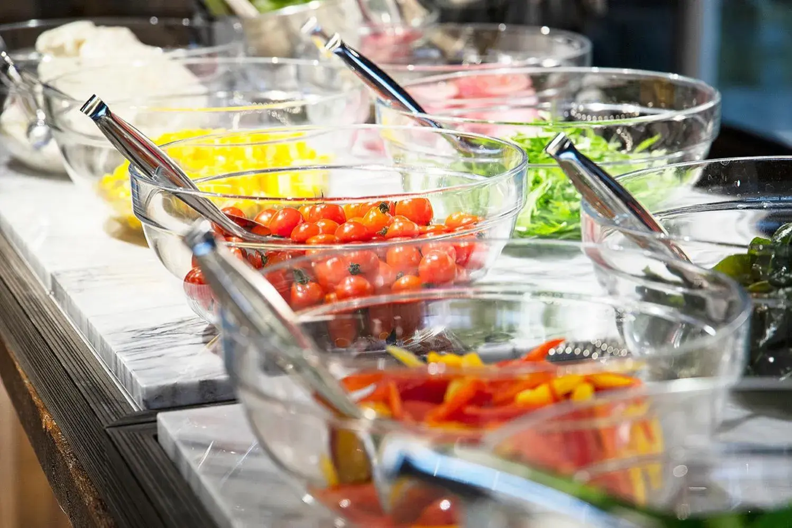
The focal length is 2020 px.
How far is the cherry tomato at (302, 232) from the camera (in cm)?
148.8
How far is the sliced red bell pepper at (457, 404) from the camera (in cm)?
121.7
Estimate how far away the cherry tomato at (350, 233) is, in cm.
148.4
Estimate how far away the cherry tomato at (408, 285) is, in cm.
139.9
